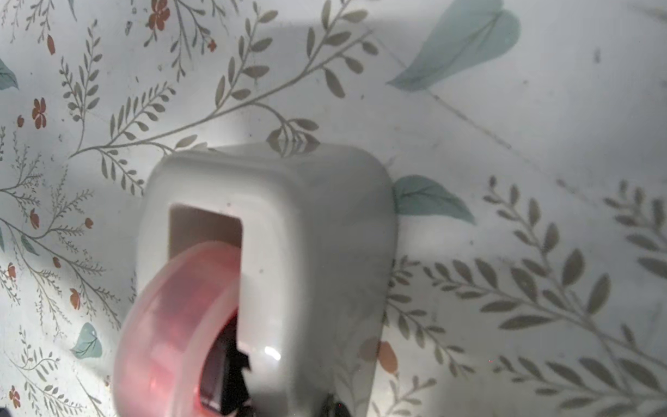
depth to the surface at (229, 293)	8.1cm
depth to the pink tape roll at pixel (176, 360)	7.5cm
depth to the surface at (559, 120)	9.4cm
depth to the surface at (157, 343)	7.6cm
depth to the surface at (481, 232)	10.3cm
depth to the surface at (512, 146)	9.8cm
